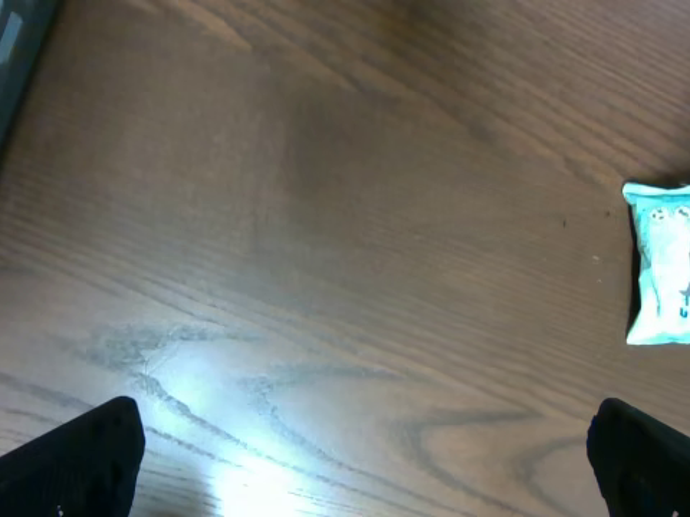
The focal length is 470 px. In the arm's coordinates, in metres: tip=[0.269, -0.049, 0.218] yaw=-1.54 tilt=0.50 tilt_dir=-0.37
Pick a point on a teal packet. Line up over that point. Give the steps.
Teal packet: at (689, 216)
Where the gripper would land: (294, 308)
Offset right in the image ≈ 0.299 m
Offset up in the image ≈ 0.069 m
Image right, in the arm's axes = (cos(yaw), sin(yaw)) = (cos(-1.54), sin(-1.54)) = (0.031, -1.000)
Image up, in the arm's axes = (-sin(yaw), cos(yaw)) = (1.000, 0.031)
Move = offset right × image right + offset up × image up = 0.299 × (0.031, -1.000) + 0.069 × (1.000, 0.031) = (0.078, -0.297) m
New position = tip + move = (0.269, -0.049) + (0.078, -0.297) = (0.347, -0.346) m
Length of the move = √(0.078² + (-0.297)²) = 0.307 m
Lined up already (within 0.02 m)? 0.307 ≥ 0.02, so no
